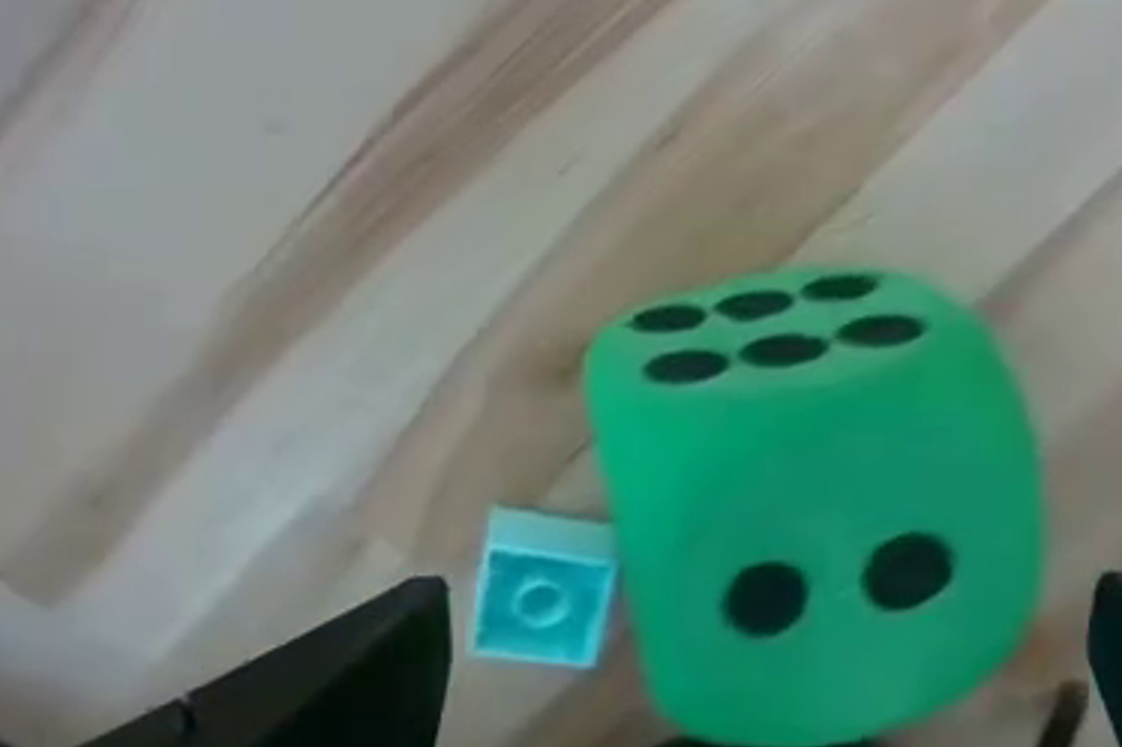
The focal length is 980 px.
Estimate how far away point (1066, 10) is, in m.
0.22
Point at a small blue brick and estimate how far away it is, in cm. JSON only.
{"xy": [544, 598], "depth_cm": 23.9}
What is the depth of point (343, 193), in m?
0.21
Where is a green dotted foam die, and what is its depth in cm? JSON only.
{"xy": [805, 394], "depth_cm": 15.1}
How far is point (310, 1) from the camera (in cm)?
19.7
